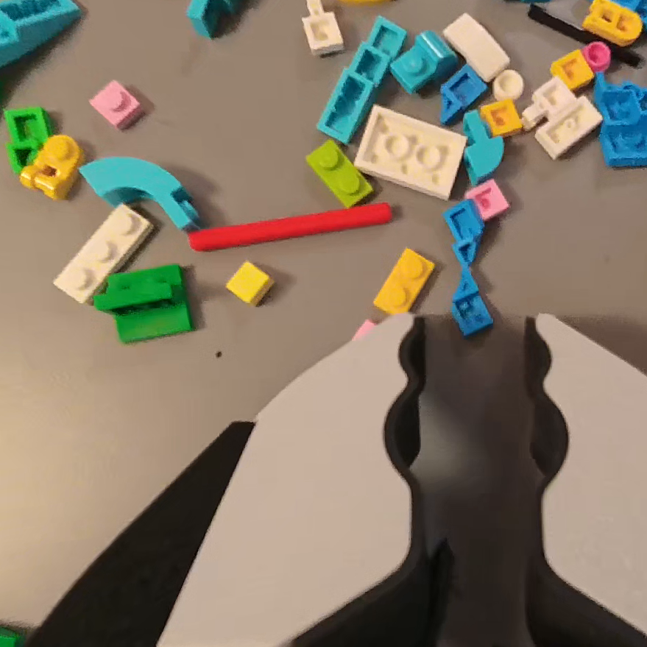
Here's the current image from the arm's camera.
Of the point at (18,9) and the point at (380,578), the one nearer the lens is the point at (380,578).
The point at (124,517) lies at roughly 15.0 cm from the camera.
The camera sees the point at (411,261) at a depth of 14.3 cm.
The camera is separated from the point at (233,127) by 16.1 cm.
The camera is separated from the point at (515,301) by 14.4 cm.
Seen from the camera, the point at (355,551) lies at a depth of 7.3 cm.
